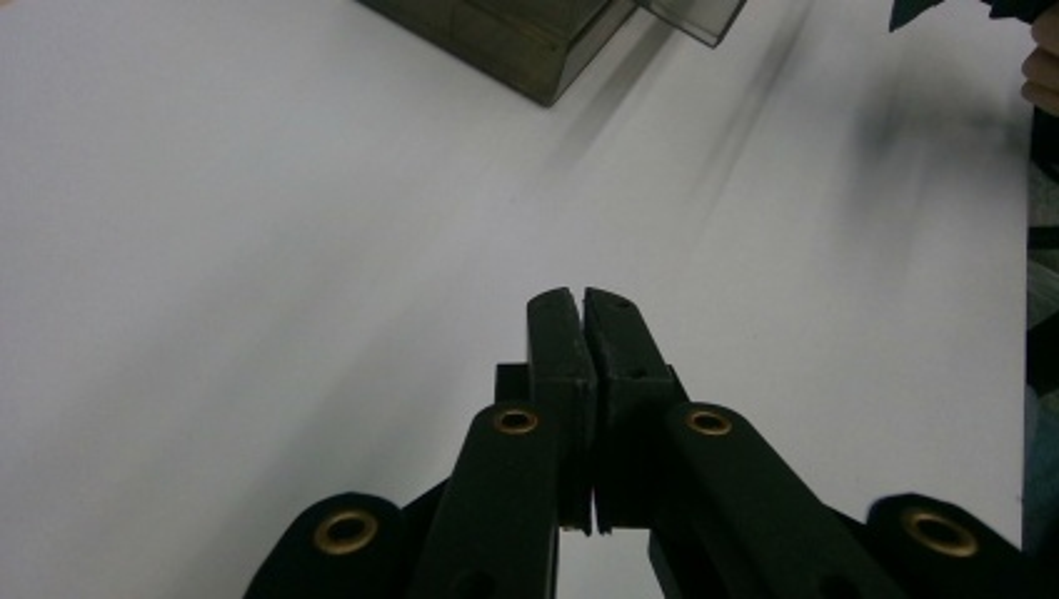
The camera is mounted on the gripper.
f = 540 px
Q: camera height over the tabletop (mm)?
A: The camera is at 207mm.
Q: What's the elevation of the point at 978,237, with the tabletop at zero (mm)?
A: It's 0mm up.
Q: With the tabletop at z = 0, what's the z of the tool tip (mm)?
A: The tips are 106mm up.
